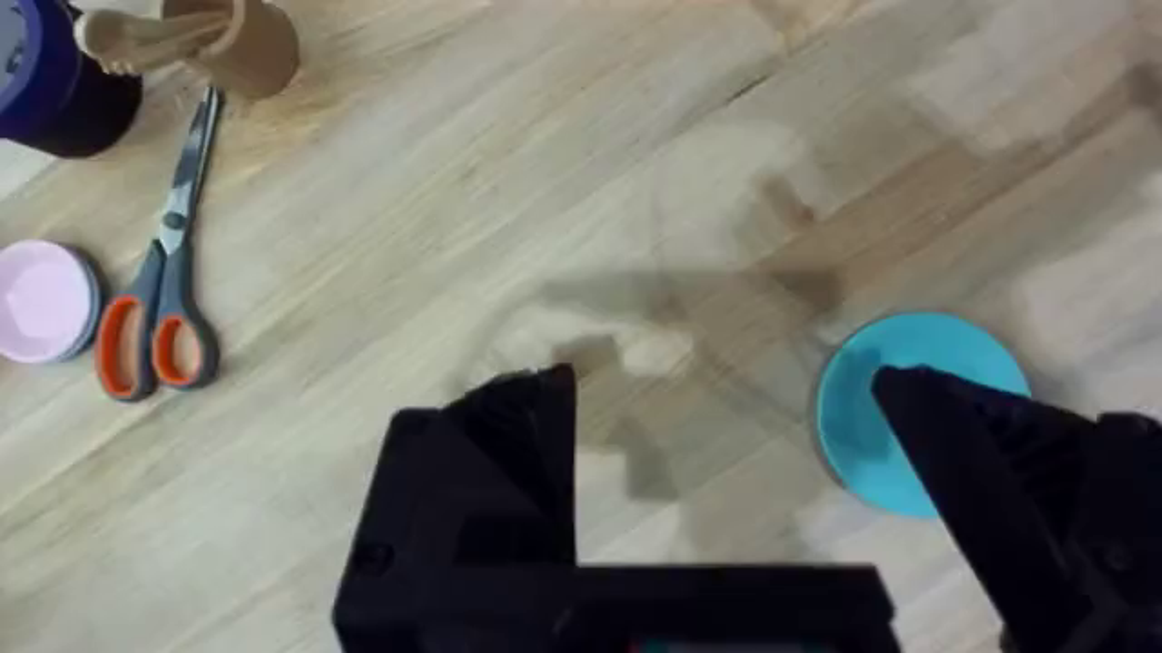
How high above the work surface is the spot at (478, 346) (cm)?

around 0.0 cm

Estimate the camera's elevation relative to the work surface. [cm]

around 39.9 cm

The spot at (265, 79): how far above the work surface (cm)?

around 1.6 cm

